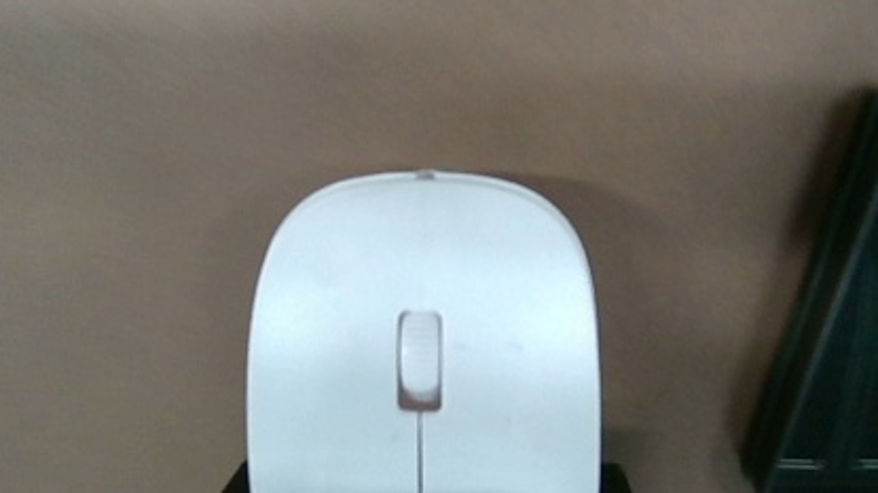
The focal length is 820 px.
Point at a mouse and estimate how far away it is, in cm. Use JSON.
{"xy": [422, 358], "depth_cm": 13.2}
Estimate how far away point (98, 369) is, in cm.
16.5
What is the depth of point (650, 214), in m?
0.152
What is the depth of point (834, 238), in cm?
14.3
